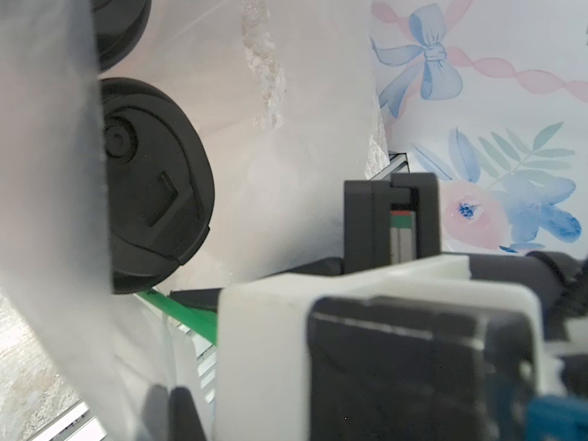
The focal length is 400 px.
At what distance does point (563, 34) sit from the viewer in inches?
24.95

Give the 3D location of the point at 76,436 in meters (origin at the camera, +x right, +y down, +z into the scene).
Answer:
(-0.180, 0.170, 0.315)

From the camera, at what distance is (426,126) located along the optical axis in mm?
775

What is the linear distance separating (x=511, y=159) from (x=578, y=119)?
3.59 inches

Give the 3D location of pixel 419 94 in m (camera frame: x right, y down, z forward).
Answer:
(0.200, -0.205, 0.757)

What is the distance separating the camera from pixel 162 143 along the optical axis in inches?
6.50

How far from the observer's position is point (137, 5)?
150 millimetres

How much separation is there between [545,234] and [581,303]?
67.0 cm

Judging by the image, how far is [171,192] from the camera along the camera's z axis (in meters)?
0.171

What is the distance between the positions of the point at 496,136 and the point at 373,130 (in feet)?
0.578

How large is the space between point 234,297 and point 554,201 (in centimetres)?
75.2

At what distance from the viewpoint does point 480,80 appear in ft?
2.317

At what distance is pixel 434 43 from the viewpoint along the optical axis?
714 mm

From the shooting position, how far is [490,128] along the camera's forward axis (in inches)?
28.66

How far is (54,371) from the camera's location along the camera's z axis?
29.5cm

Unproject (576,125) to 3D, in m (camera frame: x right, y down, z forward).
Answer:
(0.365, -0.128, 0.673)
